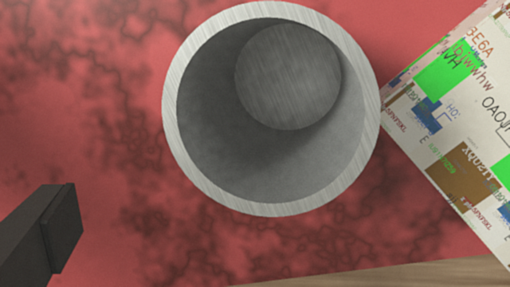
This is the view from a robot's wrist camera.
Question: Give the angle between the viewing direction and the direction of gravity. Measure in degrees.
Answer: 17

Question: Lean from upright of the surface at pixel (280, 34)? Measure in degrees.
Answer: 90

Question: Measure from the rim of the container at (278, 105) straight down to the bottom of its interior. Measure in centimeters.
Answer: 7.8

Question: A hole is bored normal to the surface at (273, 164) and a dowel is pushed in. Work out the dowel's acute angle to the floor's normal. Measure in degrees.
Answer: 87

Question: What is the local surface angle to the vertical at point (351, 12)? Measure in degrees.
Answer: 90

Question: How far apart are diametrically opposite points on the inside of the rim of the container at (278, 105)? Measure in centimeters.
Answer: 5.4

